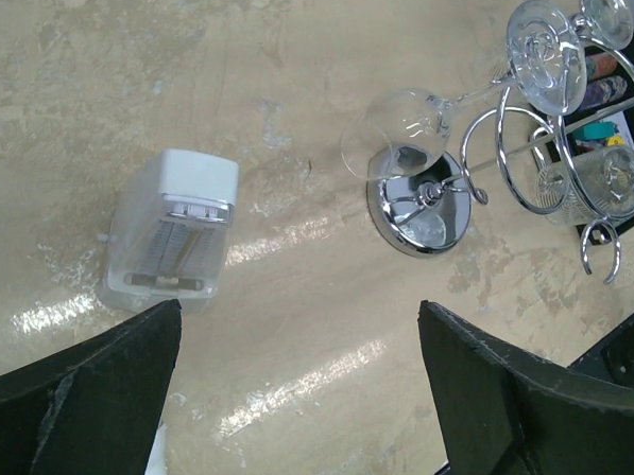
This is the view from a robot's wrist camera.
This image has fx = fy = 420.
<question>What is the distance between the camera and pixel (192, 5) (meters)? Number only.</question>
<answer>0.429</answer>
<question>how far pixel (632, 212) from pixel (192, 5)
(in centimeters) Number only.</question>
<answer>46.5</answer>
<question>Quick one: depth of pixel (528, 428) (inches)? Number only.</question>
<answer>2.8</answer>
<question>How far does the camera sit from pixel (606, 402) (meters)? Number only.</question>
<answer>0.062</answer>
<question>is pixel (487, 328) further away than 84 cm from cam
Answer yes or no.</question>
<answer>no</answer>
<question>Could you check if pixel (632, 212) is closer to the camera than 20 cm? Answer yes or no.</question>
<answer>no</answer>
